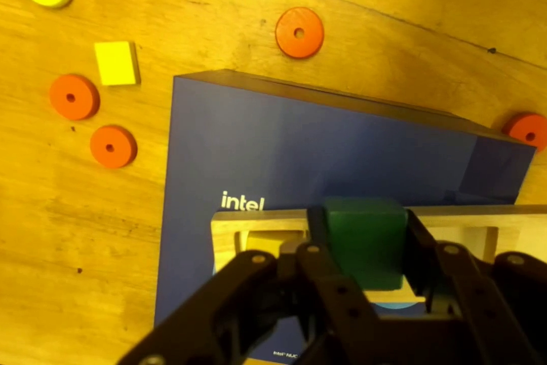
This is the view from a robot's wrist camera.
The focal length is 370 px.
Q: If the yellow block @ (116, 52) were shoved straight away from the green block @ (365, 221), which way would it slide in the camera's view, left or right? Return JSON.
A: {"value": "left"}
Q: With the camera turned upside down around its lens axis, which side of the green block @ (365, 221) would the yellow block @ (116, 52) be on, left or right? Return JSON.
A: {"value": "right"}
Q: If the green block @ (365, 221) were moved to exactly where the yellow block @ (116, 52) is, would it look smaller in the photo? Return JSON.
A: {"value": "yes"}
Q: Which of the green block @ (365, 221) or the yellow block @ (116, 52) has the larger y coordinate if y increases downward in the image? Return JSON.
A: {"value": "the green block"}
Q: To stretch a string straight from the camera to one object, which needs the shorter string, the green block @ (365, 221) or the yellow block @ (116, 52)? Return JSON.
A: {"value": "the green block"}
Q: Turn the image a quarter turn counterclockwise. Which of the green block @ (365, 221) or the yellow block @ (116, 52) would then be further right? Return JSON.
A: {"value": "the green block"}
